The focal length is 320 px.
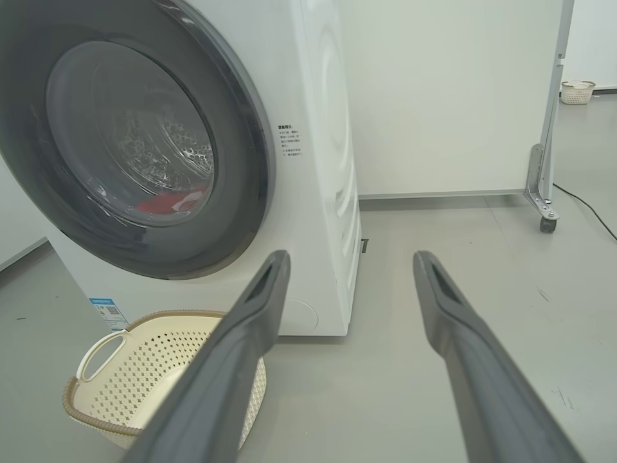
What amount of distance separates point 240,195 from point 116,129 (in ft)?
0.895

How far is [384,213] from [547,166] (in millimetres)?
548

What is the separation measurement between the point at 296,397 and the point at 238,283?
0.244 meters

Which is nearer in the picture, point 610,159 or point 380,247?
point 380,247

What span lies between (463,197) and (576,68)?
2015 millimetres

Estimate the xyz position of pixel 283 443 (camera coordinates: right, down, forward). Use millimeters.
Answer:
(-44, 356, 506)

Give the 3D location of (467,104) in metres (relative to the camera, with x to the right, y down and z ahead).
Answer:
(0.463, -0.372, 0.901)

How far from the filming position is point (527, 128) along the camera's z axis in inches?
35.29

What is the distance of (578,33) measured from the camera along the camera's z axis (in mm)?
2068

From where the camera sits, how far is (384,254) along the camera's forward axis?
3.103 feet

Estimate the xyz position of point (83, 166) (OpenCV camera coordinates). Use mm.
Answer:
(-393, -112, 590)

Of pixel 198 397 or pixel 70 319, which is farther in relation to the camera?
pixel 70 319

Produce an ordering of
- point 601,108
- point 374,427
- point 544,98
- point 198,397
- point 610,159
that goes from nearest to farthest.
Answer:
point 198,397 < point 374,427 < point 544,98 < point 610,159 < point 601,108

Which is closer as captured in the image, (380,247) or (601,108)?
(380,247)

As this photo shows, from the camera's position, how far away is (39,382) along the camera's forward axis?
72.8 cm

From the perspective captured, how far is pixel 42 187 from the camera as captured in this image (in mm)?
581

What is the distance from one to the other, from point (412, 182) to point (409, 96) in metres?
0.273

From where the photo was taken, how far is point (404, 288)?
2.614ft

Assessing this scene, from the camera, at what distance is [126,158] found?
0.608m

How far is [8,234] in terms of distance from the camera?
1168 mm

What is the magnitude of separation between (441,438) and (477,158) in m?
0.833

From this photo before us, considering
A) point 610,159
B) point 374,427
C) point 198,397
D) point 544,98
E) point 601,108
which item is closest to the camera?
point 198,397

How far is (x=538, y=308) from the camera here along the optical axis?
2.137 ft
